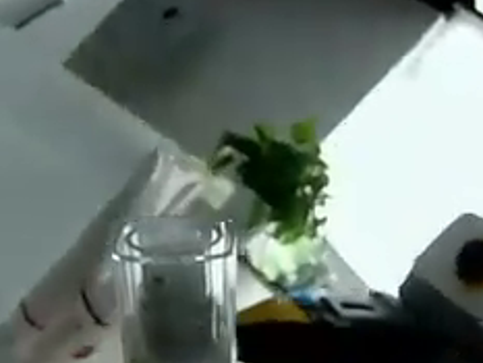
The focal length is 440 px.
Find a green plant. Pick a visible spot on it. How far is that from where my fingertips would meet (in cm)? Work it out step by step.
Where the fingertips would meet: pixel (177, 358), depth ≈ 12.4 cm
Green plant: pixel (287, 177), depth ≈ 115.6 cm
Ahead = object depth - fingertip depth = 115.6 - 12.4 = 103.2 cm
Right of the fingertips ≈ 27.2 cm
Down from the fingertips ≈ -8.1 cm
Total distance = √(ahead² + right² + down²) = √(103.2² + 27.2² + (-8.1)²) = 107.0 cm
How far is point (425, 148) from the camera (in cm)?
233.6
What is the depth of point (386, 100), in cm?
252.2
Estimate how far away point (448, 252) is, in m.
0.197
